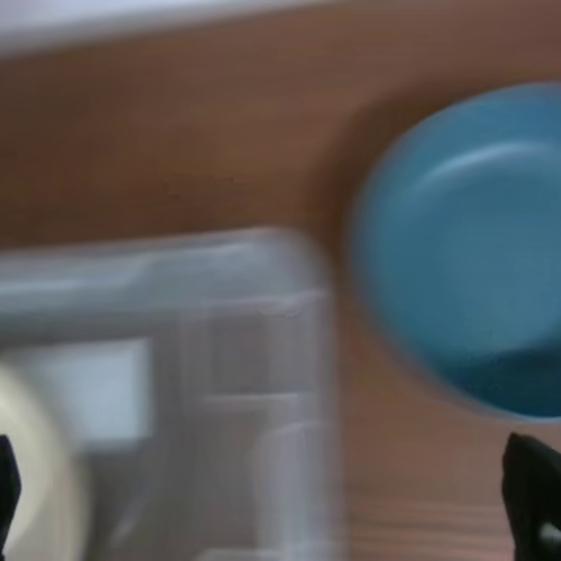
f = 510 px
With x increasing rightward, is the step dx from the blue bowl at pixel (533, 248) to the image centre positive?
No.
Of the two upright gridlines in a rule-of-thirds overlay, which one, left or right, is closer to the blue bowl at pixel (533, 248)?
Right.
